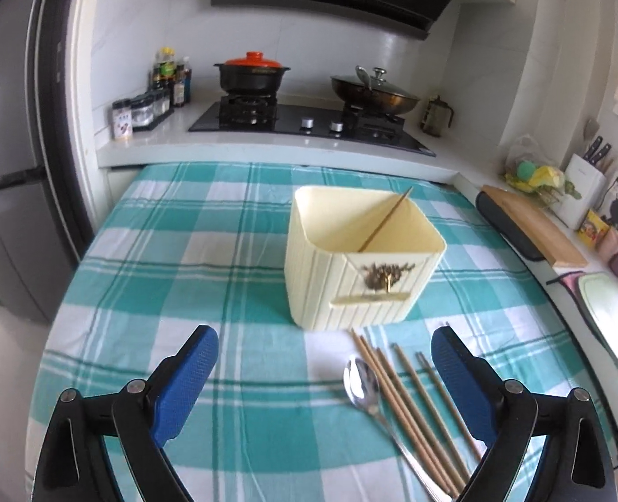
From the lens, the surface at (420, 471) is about 19.2 centimeters away.
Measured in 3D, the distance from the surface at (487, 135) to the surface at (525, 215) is 45.7 centimeters.
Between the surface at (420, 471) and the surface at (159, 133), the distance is 86.6 centimeters.
